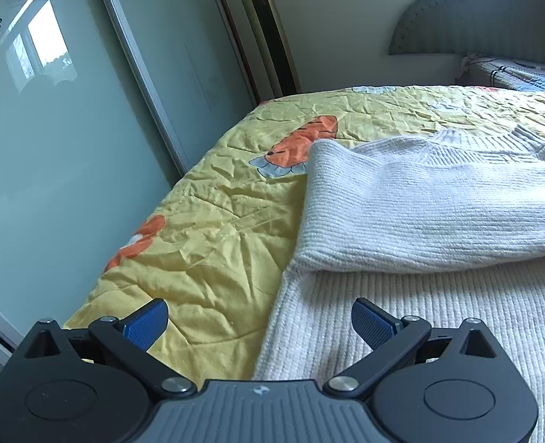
Between the point at [301, 171] and the point at [107, 34], what's closest to the camera?
The point at [301, 171], by the look of it.
Estimate the distance between the camera and the point at [82, 229]. [cm]
Roughly 56.2 cm.
Estimate the camera's range to the point at [160, 181]. [cm]
82.7 cm from the camera.
Could you estimate how far the point at [316, 235] is from the camera, in cm?
20.3 cm.
Check which of the point at [93, 334] and the point at [460, 126] is farther from the camera.
The point at [460, 126] is more distant.
What is the distance between the point at [107, 34] and the point at [460, 126], measured point to point, in cm?
That's roughly 87.5 cm.
